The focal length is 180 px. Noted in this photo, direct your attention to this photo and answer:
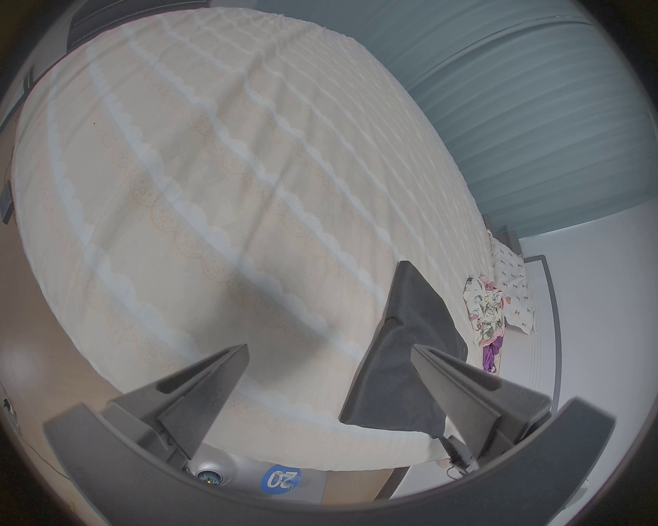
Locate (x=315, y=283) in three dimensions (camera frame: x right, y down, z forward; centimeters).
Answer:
(-1.2, 1.9, 16.7)

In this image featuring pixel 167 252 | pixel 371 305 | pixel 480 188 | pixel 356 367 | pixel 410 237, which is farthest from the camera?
pixel 480 188

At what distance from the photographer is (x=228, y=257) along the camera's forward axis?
12.6 cm

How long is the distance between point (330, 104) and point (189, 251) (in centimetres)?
30.9

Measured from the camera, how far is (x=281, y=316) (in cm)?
14.2

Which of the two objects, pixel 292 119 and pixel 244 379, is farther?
pixel 292 119

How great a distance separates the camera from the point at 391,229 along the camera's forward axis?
0.843ft

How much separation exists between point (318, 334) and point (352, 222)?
0.437ft

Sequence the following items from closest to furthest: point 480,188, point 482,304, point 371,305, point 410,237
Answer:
point 371,305 → point 410,237 → point 482,304 → point 480,188

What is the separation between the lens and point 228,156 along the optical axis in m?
0.135

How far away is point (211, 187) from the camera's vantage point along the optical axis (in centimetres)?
12.4

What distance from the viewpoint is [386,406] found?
0.179 meters

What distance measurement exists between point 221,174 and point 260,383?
17.6cm

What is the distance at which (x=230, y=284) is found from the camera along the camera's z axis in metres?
0.123

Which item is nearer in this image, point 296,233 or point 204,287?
point 204,287

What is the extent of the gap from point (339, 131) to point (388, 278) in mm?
233

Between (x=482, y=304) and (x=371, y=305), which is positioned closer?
(x=371, y=305)

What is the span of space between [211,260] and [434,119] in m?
1.641

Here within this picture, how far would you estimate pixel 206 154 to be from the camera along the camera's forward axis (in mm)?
123

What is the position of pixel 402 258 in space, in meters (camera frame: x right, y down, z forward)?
(0.114, -0.007, 0.262)

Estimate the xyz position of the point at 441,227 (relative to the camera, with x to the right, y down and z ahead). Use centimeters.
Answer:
(28.6, -8.9, 40.0)

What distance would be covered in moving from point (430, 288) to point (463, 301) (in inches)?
10.92

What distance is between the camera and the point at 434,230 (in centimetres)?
36.6
